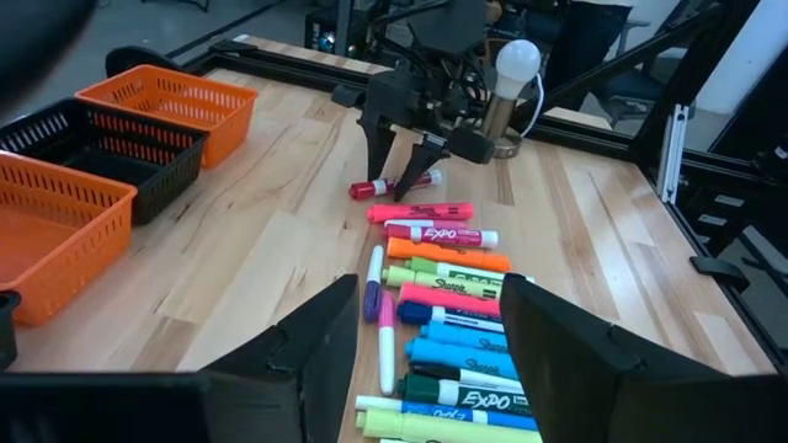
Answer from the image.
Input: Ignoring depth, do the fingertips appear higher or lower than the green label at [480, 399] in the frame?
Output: The fingertips are higher in the frame.
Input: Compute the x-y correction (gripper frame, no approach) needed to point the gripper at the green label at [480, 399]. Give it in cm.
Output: Move the gripper 4.7 cm right and 15.0 cm down.
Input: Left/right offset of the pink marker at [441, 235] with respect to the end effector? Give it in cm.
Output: 3.3 cm right.
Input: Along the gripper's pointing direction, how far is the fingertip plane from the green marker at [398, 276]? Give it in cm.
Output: The green marker at [398, 276]: 21.9 cm.
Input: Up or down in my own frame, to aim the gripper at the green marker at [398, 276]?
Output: Shift down.
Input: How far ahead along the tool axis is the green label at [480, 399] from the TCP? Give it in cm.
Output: That'd be 11.9 cm.
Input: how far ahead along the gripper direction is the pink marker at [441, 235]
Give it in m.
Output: Roughly 0.276 m.
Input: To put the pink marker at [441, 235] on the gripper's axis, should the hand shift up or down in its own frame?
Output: Go down.
